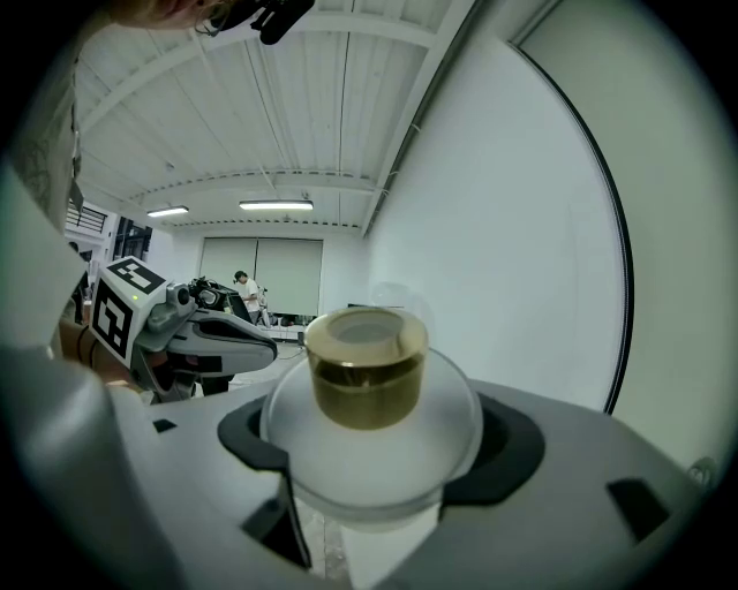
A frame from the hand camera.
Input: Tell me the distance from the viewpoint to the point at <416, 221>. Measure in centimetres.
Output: 130.8 cm
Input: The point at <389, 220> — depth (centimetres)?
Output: 221.3 cm
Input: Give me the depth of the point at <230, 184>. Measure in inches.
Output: 77.5 in
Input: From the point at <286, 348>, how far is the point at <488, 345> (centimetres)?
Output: 413.7 cm
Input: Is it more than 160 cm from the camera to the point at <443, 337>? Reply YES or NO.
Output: NO
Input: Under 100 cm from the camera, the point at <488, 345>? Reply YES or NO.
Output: YES
